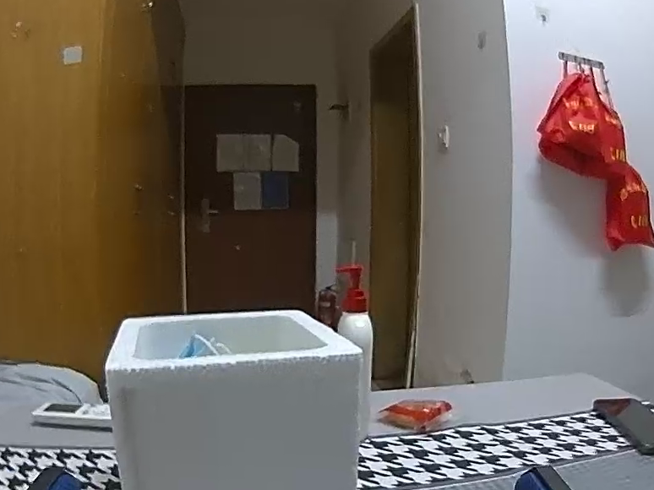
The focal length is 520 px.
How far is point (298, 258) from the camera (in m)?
4.173
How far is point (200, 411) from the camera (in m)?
0.334
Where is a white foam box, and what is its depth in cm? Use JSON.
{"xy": [238, 454], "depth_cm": 34.7}
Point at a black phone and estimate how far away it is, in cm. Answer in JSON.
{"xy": [637, 423], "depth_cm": 55.9}
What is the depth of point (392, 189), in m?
2.991
